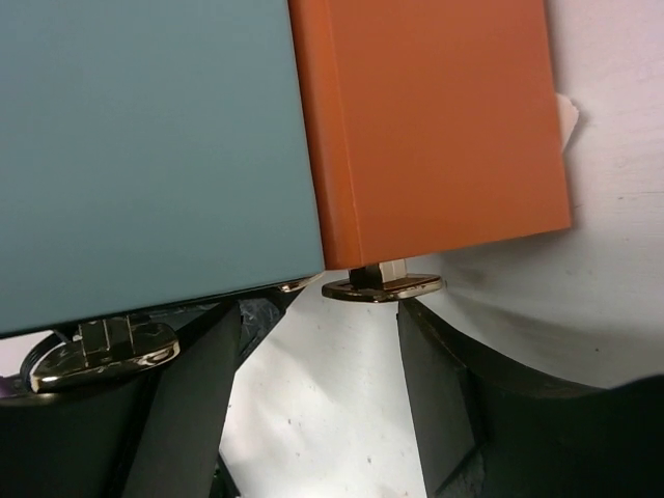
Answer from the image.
[request] Please report the distance between the lens and point <608, 31>. Report lengths in millimeters.
[reply] 97
[request] What's the depth of point <167, 358> in this frame? Report lengths in millimeters.
[reply] 88
[request] which one closer to camera, point <452, 188> or point <285, 418>?
[reply] point <452, 188>
[request] Measure point <608, 31> to point <167, 358>, straight line. Report lengths in millimeters.
[reply] 127
[request] Let me know the depth of point <198, 210>. Report lengths in millimeters.
[reply] 62
[request] What depth does the camera see point <646, 46> at? Report lengths in millimeters.
[reply] 91
